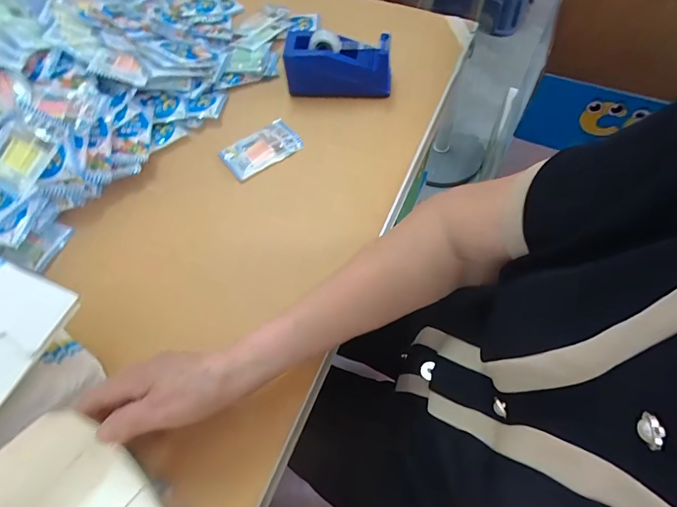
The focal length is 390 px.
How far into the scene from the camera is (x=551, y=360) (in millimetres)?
241

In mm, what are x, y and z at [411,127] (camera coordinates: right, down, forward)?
(148, -256, 787)

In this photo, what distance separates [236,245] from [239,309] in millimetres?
79

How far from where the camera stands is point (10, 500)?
0.32 meters

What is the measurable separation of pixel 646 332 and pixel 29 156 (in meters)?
0.59

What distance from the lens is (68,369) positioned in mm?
370

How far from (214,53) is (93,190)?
0.29 m

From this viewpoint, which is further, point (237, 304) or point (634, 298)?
point (237, 304)

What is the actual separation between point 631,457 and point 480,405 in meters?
0.14

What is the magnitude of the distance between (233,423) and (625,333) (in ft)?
1.15

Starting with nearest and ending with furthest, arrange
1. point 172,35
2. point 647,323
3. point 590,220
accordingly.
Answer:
point 647,323, point 590,220, point 172,35

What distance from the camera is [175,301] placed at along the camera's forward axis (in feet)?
1.47

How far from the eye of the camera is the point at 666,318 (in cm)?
19.0

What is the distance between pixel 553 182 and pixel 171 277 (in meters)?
0.41

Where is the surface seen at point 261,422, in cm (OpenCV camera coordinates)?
(-8.1, 17.7, 40.7)

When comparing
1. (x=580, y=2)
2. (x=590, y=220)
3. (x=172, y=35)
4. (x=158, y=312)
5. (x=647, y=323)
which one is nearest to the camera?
(x=647, y=323)

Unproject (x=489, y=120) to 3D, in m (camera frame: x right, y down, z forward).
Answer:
(0.533, -0.471, 1.369)

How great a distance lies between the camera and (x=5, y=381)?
32.5cm

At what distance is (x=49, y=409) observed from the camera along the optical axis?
35.0 centimetres

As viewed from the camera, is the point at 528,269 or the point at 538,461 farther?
the point at 528,269

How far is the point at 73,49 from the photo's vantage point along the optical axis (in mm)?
492

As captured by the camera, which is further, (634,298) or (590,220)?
(590,220)

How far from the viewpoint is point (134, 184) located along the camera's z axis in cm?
50.8
